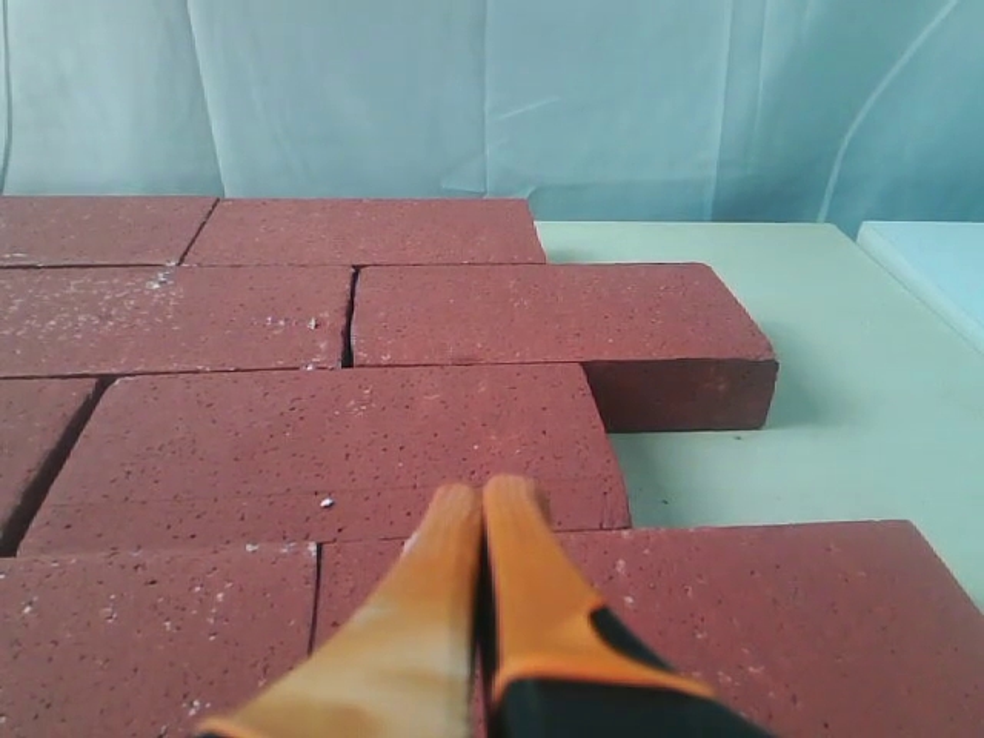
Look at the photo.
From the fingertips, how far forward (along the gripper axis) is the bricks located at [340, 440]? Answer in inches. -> Roughly 8.1in
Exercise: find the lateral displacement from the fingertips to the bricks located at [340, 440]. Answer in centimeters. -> Left: 6.5cm
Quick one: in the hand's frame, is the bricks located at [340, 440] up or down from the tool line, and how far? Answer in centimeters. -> Down: 9.2cm
